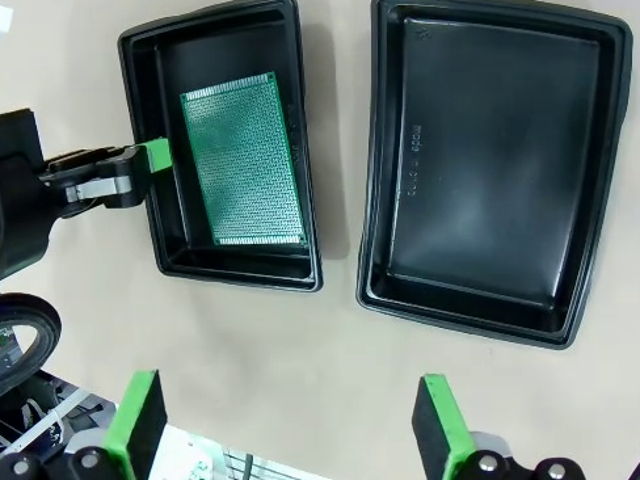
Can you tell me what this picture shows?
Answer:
Two black plastic trays sit on a pale surface, one of them holding a green circuit board, with black and green gripper parts around the edges.
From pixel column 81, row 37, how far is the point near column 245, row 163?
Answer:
19.6 cm.
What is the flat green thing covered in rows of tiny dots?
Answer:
A perforated circuit board
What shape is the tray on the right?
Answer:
It is roughly rectangular with rounded corners.
